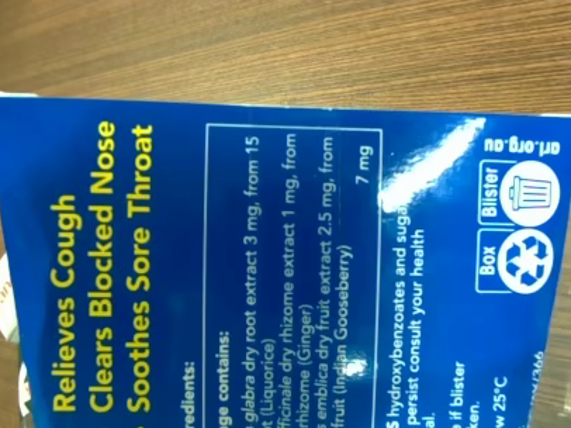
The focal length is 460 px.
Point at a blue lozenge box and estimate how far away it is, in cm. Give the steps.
Position in the image: (273, 282)
Opposite edges: (17, 299), (549, 319)
Size in the image = sqrt((549 - 17)**2 + (319 - 299)**2) = 532 px
Physical size ~ 7.4 cm
Distance = focal length * physical size / size in the image = 460 * 7.4 / 532 = 6.4 cm
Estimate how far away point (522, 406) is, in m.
0.067
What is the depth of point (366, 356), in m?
0.064
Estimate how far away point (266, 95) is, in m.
0.261
